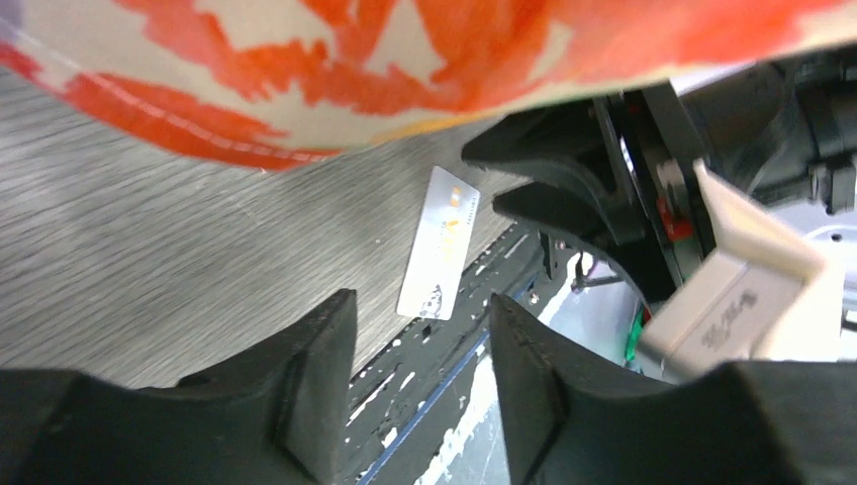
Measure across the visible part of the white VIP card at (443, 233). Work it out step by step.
Physical span ≈ 8.5 cm
Edge pixels: (422, 316), (458, 179)
Span in the image = √((458 - 422)² + (316 - 179)²) = 142 px
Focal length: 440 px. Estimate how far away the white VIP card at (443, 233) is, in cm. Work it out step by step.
Distance from the camera = focal length × physical span / span in the image = 440 × 8.5 / 142 = 26.3 cm
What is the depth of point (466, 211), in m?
0.28
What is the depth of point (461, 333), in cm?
29.9
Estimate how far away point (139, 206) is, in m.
0.13
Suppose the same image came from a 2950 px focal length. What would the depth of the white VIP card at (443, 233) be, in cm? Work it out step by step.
Distance from the camera = focal length × physical span / span in the image = 2950 × 8.5 / 142 = 176.6 cm
